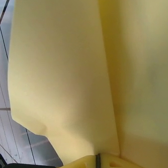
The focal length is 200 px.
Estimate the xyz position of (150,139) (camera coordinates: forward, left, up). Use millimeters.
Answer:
(72, -25, -21)

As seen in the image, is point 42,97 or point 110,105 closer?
point 110,105

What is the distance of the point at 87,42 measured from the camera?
8.6 cm

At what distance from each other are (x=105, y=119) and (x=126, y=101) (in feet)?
0.050

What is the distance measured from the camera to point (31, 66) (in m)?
0.108

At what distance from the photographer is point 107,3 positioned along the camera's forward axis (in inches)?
2.99

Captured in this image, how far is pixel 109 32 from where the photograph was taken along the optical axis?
7.9cm

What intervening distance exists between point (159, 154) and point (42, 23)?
3.04 inches

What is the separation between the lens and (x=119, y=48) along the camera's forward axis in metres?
0.076

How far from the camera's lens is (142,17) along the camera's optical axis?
2.54 inches

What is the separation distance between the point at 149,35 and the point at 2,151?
0.558m

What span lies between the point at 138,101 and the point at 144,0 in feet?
0.114

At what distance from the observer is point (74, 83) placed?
9.4cm

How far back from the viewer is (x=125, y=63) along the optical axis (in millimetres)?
75

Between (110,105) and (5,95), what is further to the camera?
(5,95)

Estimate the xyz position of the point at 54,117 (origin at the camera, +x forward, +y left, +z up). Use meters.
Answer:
(0.109, 0.016, -0.018)

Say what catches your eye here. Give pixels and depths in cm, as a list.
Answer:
- yellow paper (160, 70): 6.3 cm

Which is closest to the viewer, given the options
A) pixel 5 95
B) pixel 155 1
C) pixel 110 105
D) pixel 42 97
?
pixel 155 1
